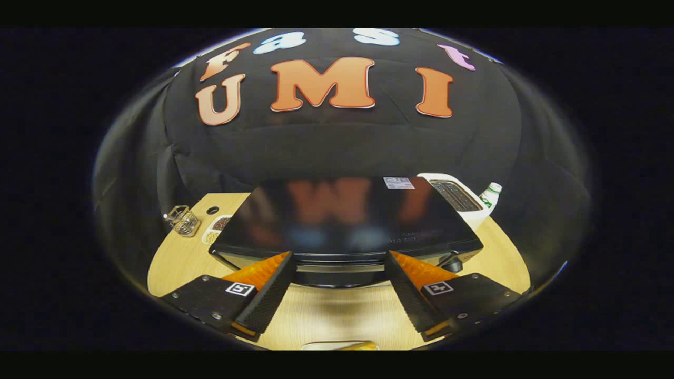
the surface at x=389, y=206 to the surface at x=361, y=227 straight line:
74 mm.
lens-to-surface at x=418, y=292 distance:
65 mm.
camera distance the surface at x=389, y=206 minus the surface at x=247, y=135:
-472 mm.
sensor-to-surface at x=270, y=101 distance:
607 mm.
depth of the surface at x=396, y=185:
294 mm.
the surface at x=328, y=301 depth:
266 mm.
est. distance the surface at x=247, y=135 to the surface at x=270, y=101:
230 mm.
